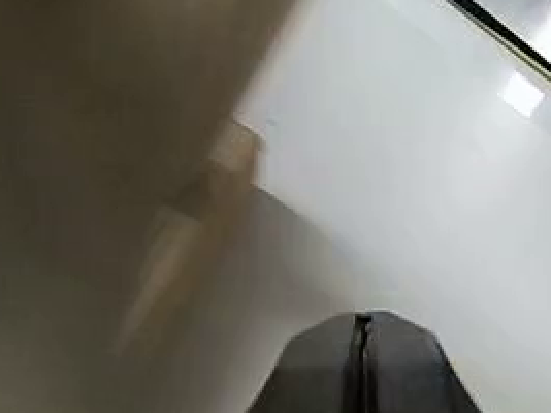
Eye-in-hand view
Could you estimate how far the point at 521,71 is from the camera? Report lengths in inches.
21 in.
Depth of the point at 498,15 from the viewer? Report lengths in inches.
25 in.
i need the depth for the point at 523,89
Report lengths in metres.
0.51 m.
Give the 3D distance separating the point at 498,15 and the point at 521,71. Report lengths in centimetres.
11 cm.
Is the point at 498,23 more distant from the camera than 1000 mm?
No.
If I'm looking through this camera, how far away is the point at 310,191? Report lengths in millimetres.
296 mm.
